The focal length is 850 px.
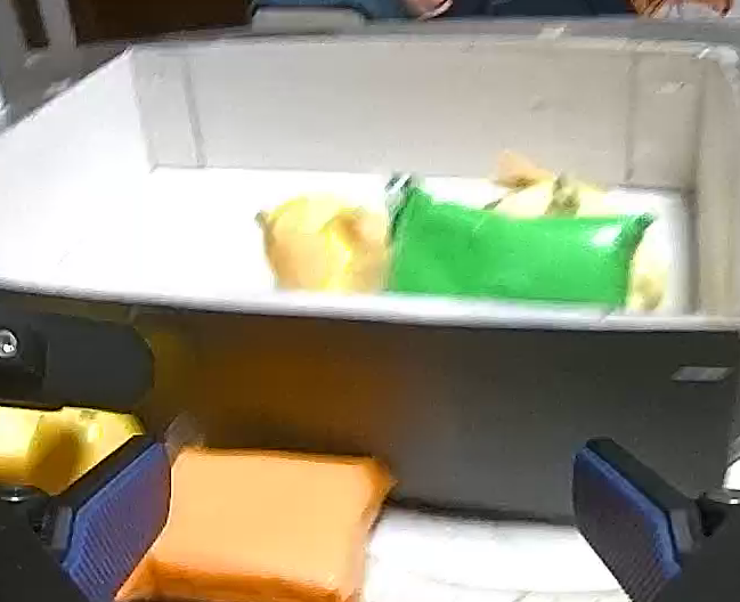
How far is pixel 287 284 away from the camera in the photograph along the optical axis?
0.888ft

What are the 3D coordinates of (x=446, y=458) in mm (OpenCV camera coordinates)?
(20, 42, 221)

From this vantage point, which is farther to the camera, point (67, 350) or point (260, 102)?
point (260, 102)

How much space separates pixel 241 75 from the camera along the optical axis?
39.2cm

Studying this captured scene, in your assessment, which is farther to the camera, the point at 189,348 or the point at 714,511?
the point at 189,348

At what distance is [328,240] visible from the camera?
0.869 ft

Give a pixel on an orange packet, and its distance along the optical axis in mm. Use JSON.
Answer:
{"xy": [258, 536], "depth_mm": 209}

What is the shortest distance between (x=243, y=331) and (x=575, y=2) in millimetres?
1276

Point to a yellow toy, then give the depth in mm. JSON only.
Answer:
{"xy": [18, 439], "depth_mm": 234}

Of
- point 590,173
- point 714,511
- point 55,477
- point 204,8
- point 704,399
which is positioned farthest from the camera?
point 204,8

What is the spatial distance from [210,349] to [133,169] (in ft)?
0.76

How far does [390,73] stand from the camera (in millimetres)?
371

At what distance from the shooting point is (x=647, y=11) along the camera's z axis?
143.6 centimetres

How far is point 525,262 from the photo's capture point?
0.696 feet

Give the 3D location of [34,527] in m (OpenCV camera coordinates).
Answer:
(-0.038, 0.027, 0.090)

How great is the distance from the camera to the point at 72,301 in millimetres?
226

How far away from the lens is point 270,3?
133.8 centimetres

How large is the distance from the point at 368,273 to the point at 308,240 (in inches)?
1.16

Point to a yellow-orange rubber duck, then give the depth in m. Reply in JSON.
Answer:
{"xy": [315, 245], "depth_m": 0.265}

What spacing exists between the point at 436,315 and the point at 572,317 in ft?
0.10

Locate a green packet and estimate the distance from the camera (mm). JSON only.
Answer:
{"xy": [509, 251], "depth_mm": 214}

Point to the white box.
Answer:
(731,188)
